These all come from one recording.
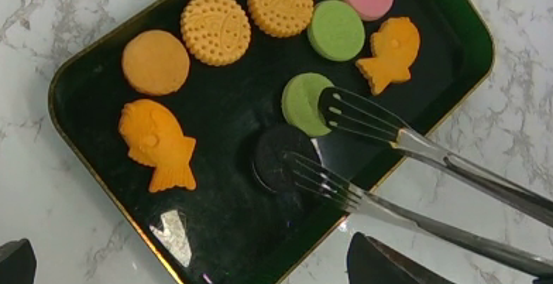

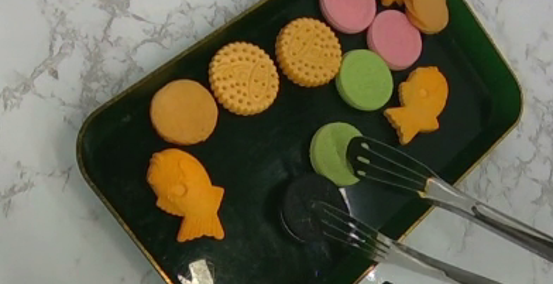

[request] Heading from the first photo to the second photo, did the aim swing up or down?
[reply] Up.
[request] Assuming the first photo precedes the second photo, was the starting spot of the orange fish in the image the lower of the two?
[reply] No.
